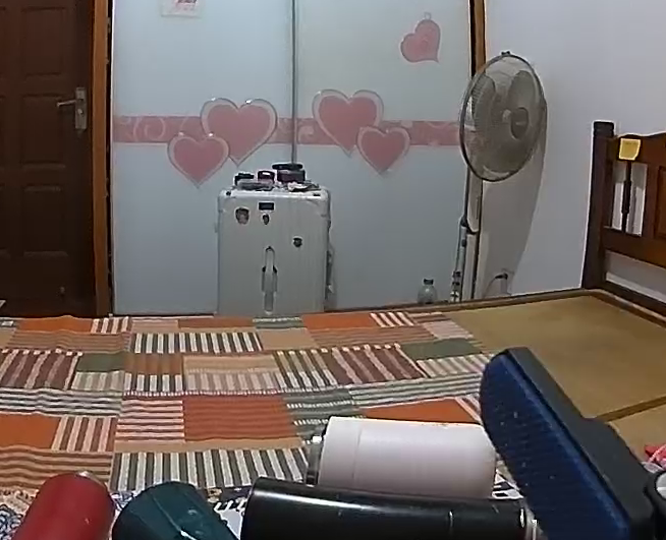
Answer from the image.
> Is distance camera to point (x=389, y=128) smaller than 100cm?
no
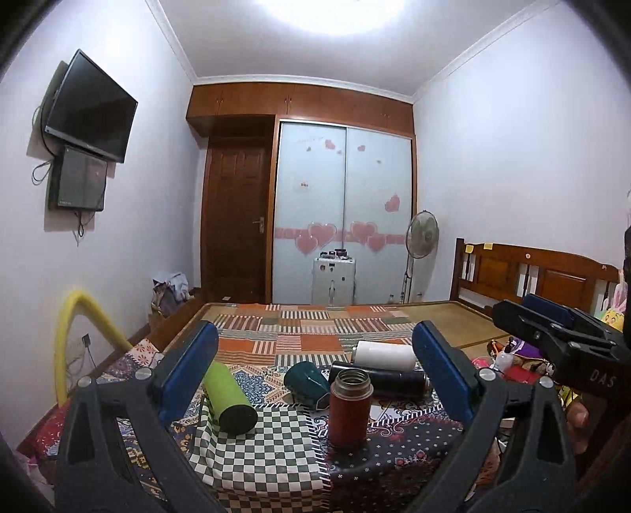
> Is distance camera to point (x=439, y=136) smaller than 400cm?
yes
